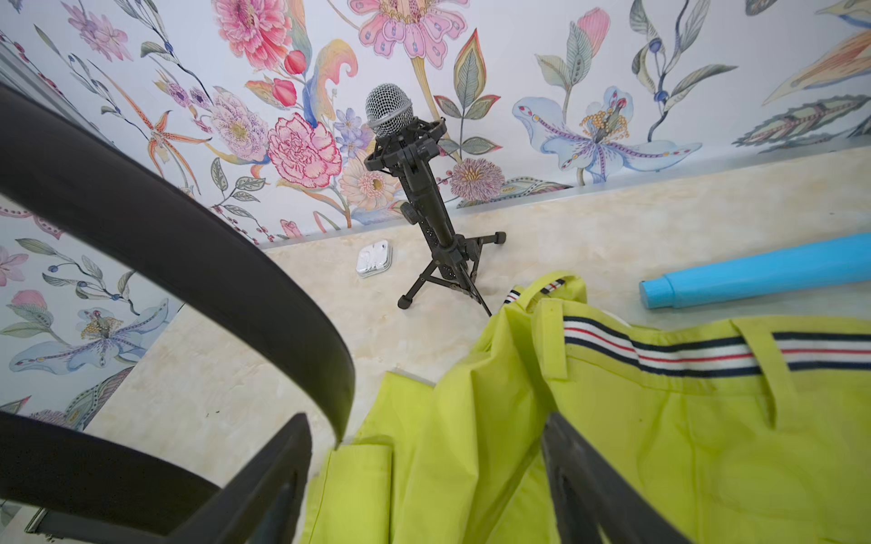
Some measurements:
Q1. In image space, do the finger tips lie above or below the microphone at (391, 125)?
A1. In the image, the finger tips are below the microphone at (391, 125).

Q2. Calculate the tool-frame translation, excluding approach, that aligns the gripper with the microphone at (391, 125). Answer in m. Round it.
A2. Move the gripper 0.04 m left and 0.06 m up.

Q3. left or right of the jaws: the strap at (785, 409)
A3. Confirmed: right.

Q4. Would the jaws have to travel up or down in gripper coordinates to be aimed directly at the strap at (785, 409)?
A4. In the end effector's frame, pointing straight at the strap at (785, 409) requires the gripper to move down.

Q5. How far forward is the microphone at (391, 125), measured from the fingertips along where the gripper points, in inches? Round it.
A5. Close to 11 in.

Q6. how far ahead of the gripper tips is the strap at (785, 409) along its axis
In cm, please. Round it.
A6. 5 cm in the pointing direction.

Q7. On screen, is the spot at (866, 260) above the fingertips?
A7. Yes.

